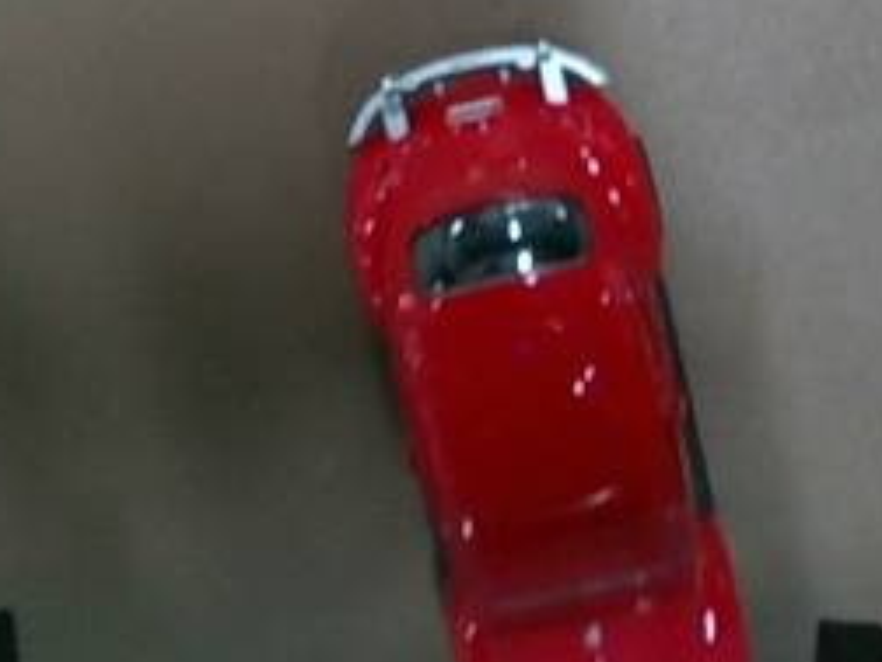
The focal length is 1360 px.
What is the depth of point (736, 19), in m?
0.211
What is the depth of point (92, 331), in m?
0.217
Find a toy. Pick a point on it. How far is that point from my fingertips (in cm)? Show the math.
Where the fingertips would meet: pixel (430, 656), depth ≈ 16.4 cm
Toy: pixel (505, 246), depth ≈ 18.0 cm
Ahead = object depth - fingertip depth = 18.0 - 16.4 = 1.6 cm
Right of the fingertips ≈ 0.9 cm
Down from the fingertips ≈ -4.9 cm
Distance = sqrt(ahead^2 + right^2 + down^2) = sqrt(1.6^2 + 0.9^2 + (-4.9)^2) = 5.2 cm
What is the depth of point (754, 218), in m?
0.216
